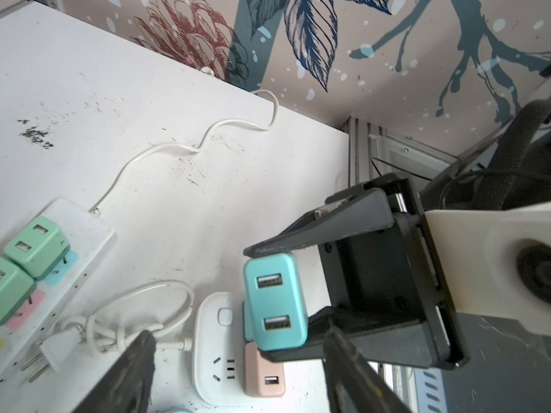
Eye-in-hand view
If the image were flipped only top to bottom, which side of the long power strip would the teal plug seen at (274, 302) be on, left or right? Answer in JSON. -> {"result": "right"}
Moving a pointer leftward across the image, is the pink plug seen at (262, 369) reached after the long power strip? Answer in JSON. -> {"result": "no"}
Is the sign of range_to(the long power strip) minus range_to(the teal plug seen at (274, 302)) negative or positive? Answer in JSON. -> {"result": "positive"}
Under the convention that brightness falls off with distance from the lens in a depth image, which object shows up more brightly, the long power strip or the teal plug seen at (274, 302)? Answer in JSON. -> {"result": "the teal plug"}
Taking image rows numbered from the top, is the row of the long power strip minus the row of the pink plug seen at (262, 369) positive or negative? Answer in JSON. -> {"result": "negative"}
